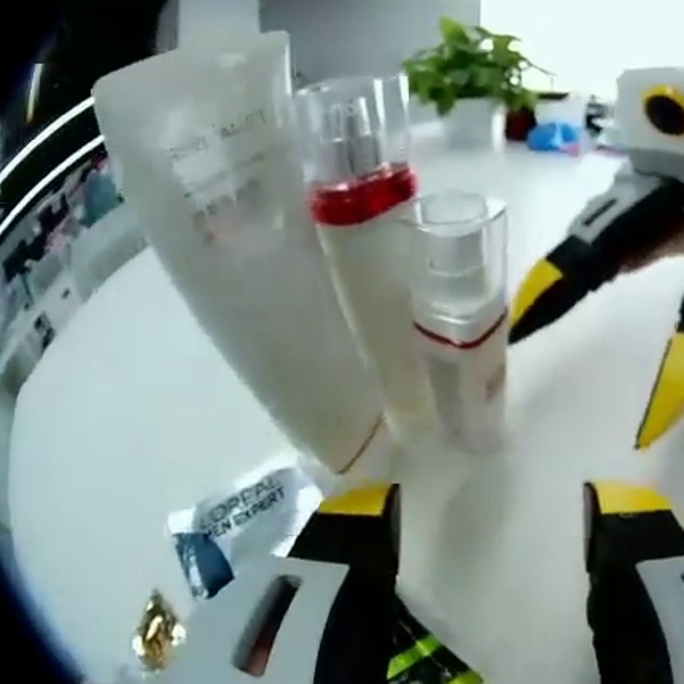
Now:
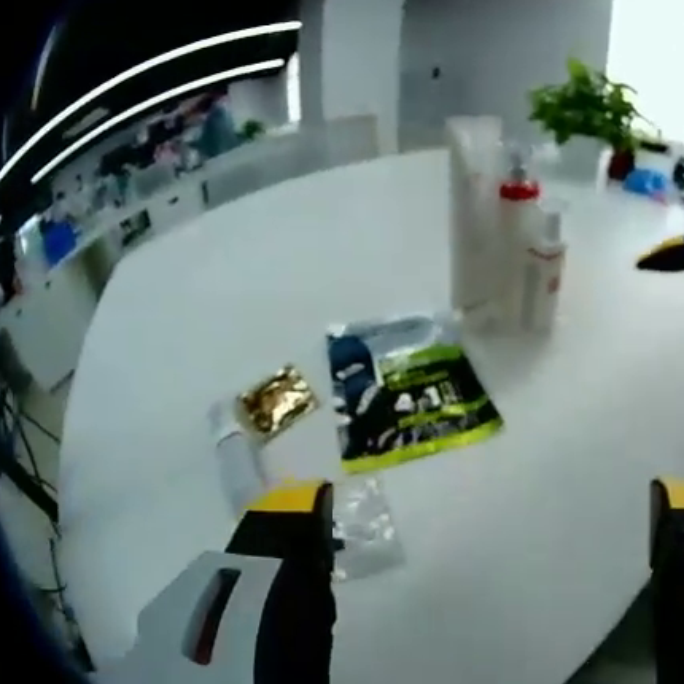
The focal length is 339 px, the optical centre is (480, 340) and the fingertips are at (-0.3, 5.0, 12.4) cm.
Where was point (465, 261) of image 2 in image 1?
[280, 393]
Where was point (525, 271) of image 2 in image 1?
[426, 361]
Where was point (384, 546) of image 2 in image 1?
out of view
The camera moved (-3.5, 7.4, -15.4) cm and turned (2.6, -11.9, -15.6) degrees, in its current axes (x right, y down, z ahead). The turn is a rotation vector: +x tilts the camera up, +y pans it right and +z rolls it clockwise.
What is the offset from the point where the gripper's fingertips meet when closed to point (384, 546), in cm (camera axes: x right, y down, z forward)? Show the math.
In image 1: out of view, so can't triangulate
Depth by eye: about 16.5 cm
Right of the camera: about -5.6 cm
Down from the camera: about 12.0 cm
From the fingertips = (right, down, depth) - fingertips = (-5.6, 12.0, 16.5) - (-0.3, 5.0, 12.4) = (-5.3, 7.0, 4.1) cm
Between the fingers? no
